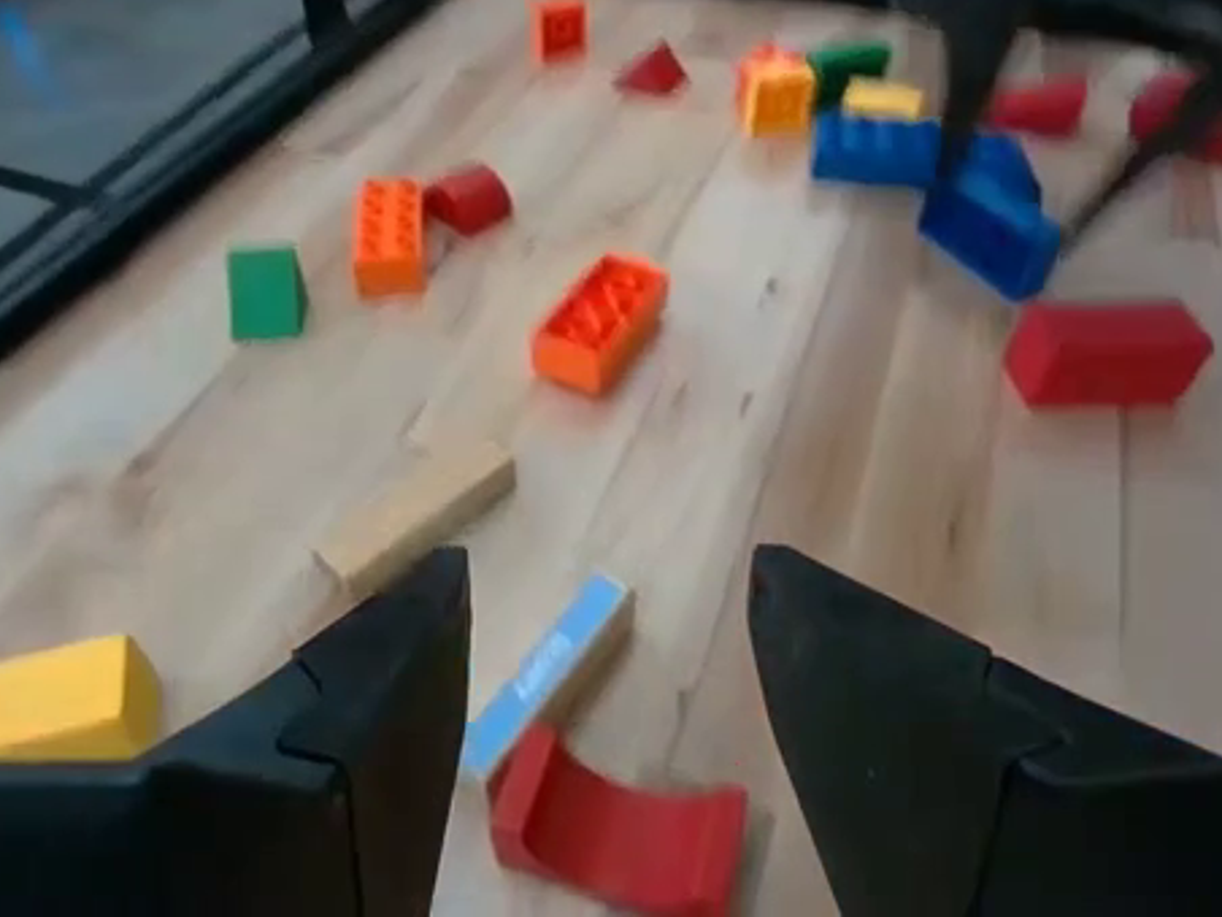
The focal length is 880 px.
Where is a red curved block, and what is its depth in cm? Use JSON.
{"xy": [642, 848], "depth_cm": 22.8}
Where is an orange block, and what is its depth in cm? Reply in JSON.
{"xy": [601, 325], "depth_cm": 35.9}
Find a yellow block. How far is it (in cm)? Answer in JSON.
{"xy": [60, 704], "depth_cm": 24.3}
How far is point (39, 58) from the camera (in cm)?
272.6
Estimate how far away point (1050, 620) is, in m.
0.283
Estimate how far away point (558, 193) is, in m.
0.461
